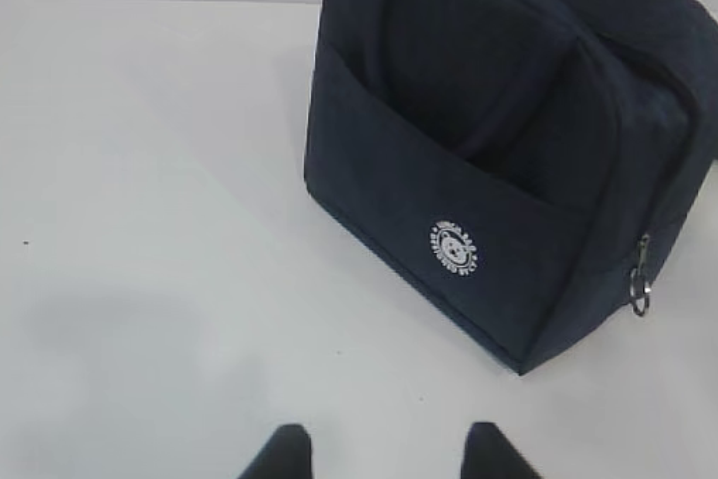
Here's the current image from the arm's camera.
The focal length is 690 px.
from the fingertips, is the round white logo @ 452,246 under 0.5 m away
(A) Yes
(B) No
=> A
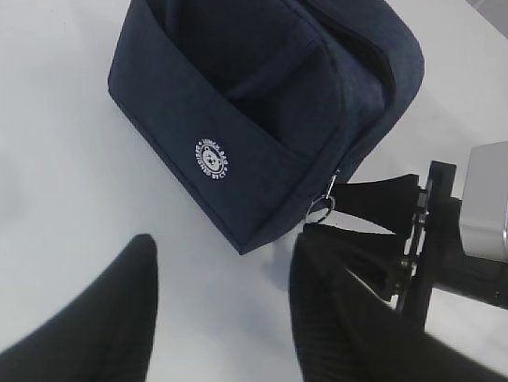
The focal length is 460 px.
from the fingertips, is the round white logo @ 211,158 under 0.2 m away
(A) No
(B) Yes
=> A
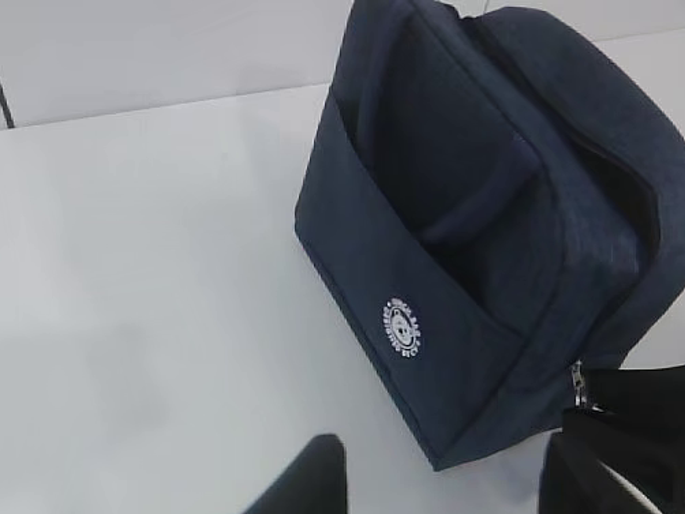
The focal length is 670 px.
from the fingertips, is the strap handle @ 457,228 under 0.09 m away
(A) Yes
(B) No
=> B
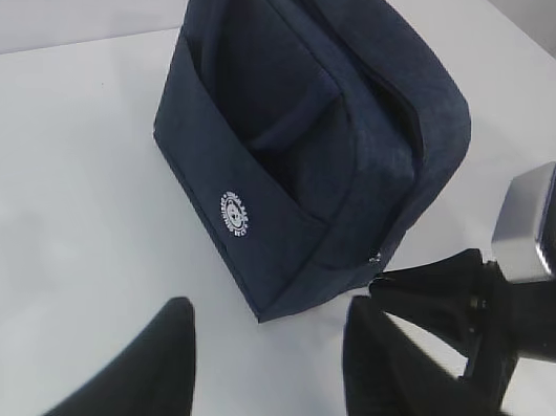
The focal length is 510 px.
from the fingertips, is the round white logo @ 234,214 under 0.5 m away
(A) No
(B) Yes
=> B
